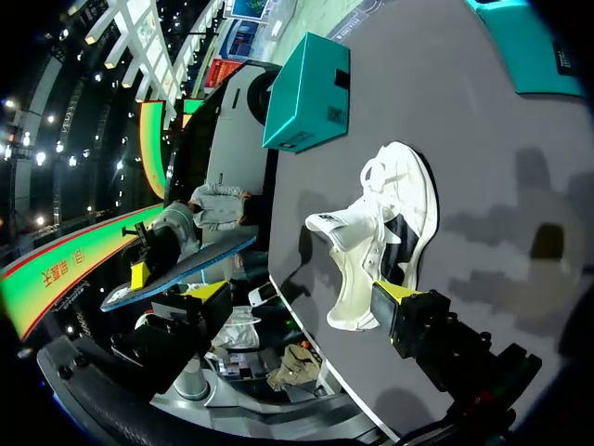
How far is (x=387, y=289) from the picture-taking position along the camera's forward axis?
3.68 inches

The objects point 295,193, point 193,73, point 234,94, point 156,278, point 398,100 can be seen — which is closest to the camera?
point 156,278

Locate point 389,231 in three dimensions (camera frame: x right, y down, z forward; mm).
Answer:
(111, 23, 230)

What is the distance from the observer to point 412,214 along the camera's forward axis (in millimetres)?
227

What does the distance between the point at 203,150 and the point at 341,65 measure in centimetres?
244.7

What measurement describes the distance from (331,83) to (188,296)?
51.5 cm

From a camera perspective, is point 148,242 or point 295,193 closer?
point 148,242

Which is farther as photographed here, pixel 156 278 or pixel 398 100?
pixel 398 100

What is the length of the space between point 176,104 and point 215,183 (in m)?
4.905

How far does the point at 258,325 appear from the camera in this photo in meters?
1.342

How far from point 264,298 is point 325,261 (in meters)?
1.613

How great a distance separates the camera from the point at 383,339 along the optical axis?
289 millimetres

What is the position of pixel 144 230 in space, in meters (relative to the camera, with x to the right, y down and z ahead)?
(-0.256, 0.028, 0.246)

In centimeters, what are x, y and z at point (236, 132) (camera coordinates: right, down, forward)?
(-88.3, -110.4, 241.5)

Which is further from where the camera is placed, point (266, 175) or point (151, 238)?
point (266, 175)

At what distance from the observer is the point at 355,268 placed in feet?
0.868

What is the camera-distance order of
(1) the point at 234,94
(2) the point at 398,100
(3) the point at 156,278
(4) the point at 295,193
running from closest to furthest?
1. (3) the point at 156,278
2. (2) the point at 398,100
3. (4) the point at 295,193
4. (1) the point at 234,94

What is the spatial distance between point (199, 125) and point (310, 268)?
102.39 inches

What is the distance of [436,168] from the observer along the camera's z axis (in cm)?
23.3

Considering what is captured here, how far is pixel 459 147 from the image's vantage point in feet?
0.630

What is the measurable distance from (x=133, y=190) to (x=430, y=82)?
6.981 meters

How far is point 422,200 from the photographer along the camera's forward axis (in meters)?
0.223

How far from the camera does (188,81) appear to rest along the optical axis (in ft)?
15.684
